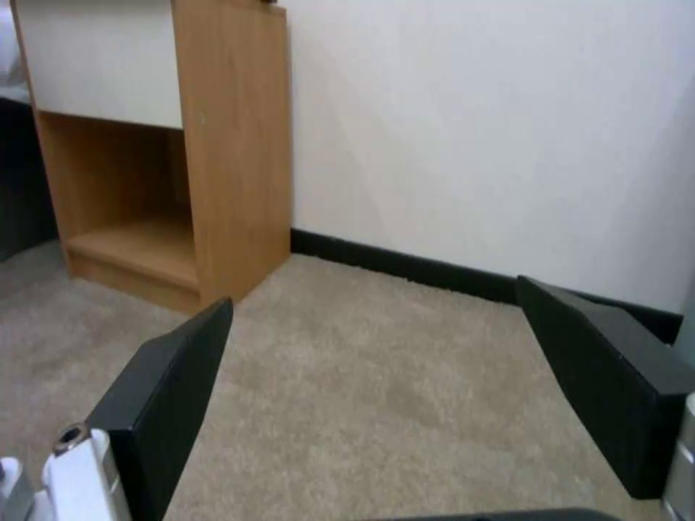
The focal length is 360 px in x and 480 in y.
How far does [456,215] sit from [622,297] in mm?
336

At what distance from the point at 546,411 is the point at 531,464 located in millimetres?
98

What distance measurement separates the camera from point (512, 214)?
2.364ft

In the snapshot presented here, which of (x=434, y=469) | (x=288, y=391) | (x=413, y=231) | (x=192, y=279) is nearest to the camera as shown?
(x=434, y=469)

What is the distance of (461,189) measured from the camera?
2.448ft

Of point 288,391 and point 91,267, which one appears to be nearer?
point 288,391

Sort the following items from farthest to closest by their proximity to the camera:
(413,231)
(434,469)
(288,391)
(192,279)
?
(413,231) > (192,279) > (288,391) > (434,469)

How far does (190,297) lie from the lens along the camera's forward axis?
2.215 ft

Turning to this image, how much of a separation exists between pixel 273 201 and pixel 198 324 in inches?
28.58

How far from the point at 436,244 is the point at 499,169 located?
175 millimetres

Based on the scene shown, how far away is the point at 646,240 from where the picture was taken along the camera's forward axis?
0.65 m

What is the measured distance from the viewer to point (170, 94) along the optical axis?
55.6 centimetres

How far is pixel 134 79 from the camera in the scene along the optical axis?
0.57m

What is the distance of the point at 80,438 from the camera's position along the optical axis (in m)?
0.07

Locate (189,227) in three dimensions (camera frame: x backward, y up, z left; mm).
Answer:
(-850, 52, 377)

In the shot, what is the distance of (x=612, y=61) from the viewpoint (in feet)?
1.96

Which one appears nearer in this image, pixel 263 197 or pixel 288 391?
pixel 288 391

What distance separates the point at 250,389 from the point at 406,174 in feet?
1.53

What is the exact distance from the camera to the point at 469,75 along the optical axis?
2.248 ft

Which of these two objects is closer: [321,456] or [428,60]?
[321,456]

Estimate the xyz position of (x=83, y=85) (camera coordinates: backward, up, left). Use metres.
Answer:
(-0.617, 0.225, 0.460)

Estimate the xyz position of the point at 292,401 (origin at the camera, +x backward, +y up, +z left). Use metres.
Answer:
(-0.523, -0.160, 0.080)

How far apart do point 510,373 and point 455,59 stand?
0.45 meters
